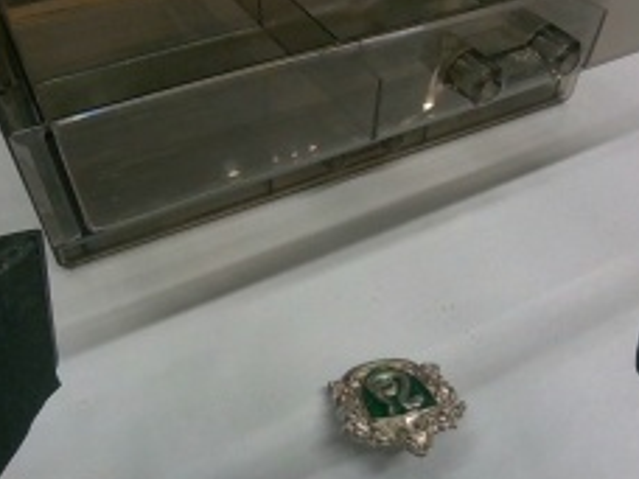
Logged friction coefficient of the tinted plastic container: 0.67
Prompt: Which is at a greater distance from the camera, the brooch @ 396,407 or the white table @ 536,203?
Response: The white table, I'd say.

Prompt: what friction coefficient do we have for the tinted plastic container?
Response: The logged friction coefficient is 0.67.

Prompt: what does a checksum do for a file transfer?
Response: It lets the receiver check whether the data was corrupted along the way.

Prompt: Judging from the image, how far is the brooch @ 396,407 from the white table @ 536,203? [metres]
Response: I'd say 0.116 metres.

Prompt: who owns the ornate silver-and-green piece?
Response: Can't tell from the photo.

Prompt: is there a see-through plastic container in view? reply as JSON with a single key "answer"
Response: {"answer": "yes"}

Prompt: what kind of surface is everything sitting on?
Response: It's all on a plain, smooth white surface.

